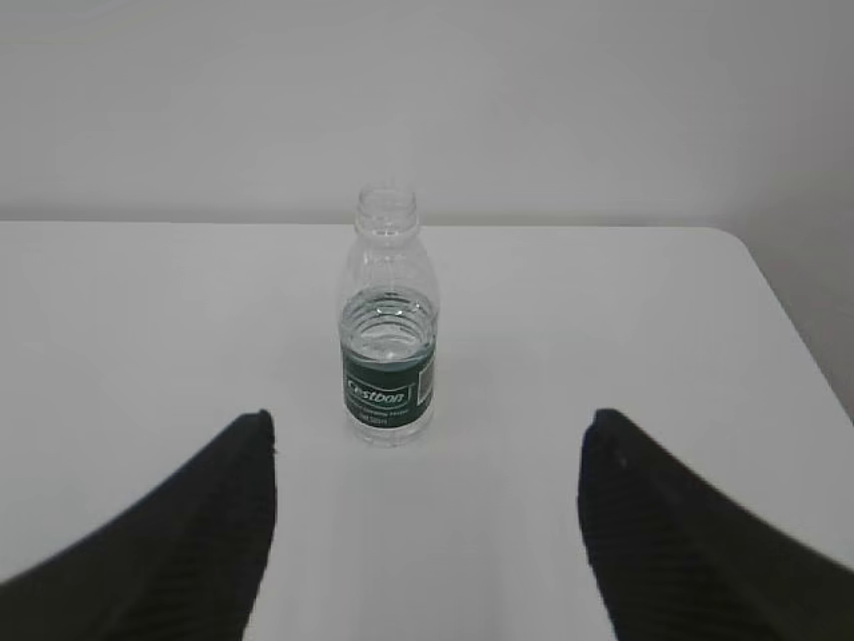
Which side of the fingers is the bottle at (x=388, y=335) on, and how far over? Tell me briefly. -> Roughly 1.6 centimetres left.
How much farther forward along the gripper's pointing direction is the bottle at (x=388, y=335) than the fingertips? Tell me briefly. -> Close to 22.7 centimetres.
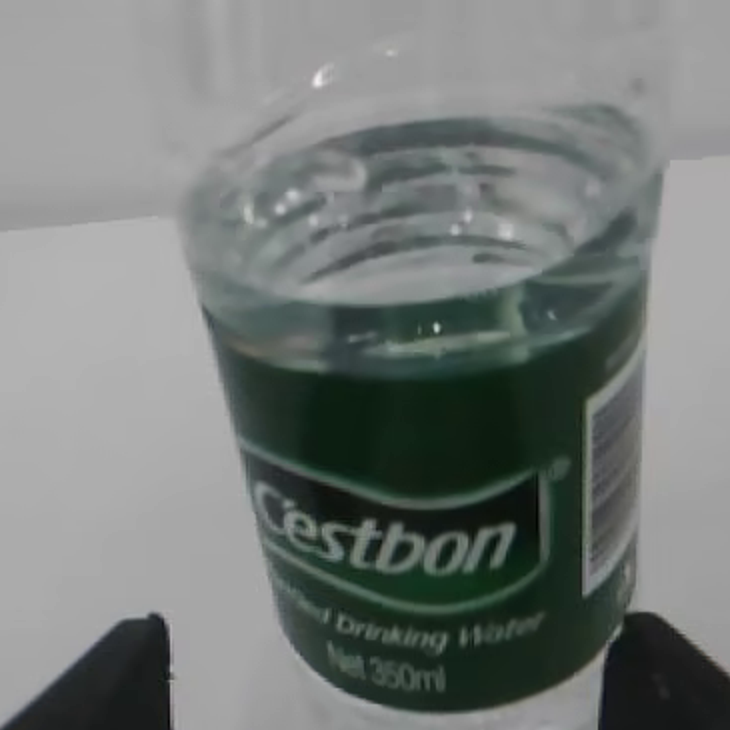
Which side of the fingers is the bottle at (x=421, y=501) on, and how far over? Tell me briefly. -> Roughly 0.5 centimetres right.
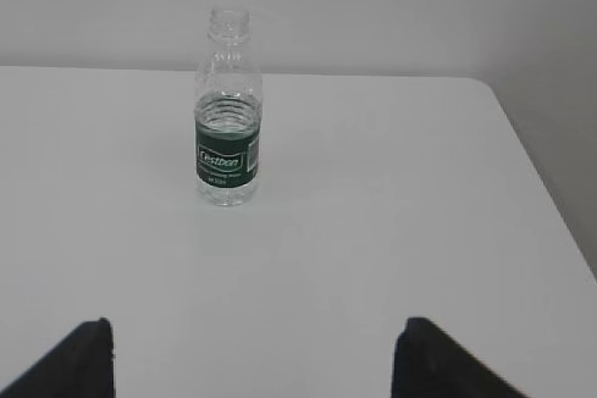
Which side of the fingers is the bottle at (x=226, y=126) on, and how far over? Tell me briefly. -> Roughly 1.3 centimetres left.
